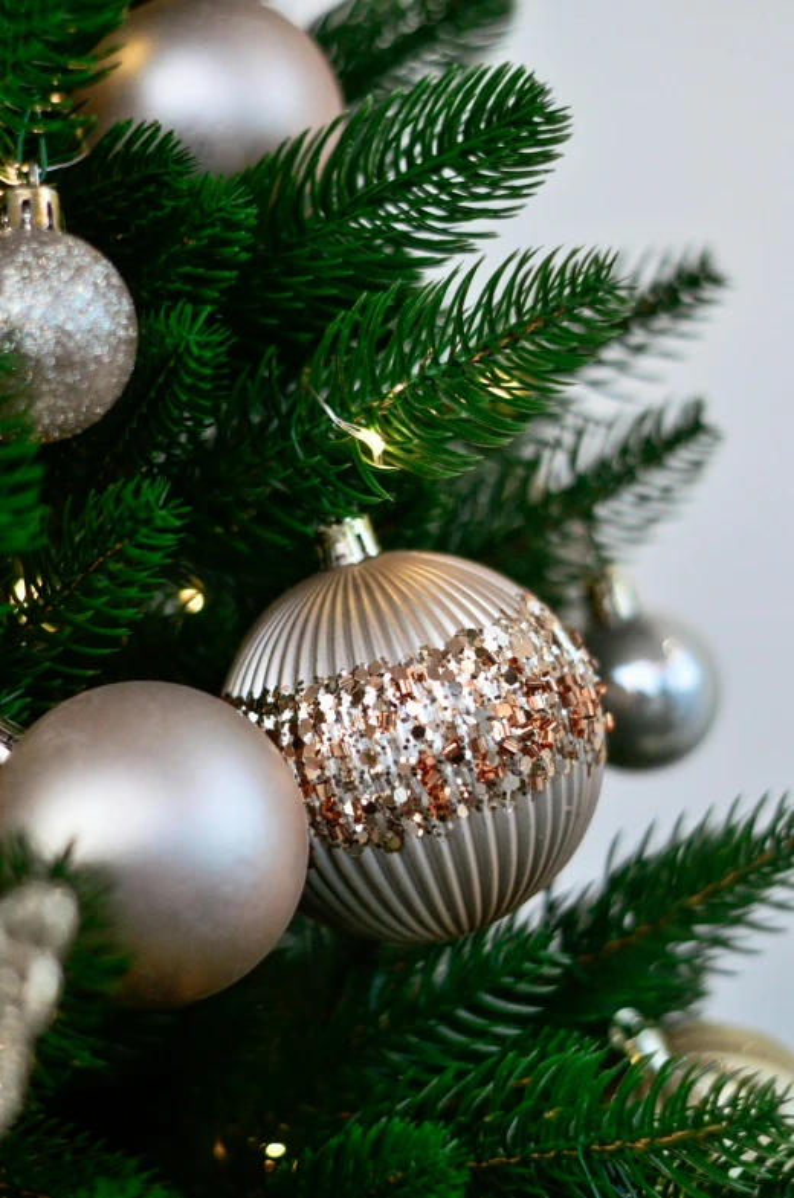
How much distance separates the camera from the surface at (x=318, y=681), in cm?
36.8cm
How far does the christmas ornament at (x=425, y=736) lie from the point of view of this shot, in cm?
36.0cm
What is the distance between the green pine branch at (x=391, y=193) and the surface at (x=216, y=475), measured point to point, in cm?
7.2cm
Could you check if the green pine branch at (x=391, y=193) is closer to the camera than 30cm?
Nope
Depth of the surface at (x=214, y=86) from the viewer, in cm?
39.5cm
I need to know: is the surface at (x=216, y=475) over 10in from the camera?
Yep
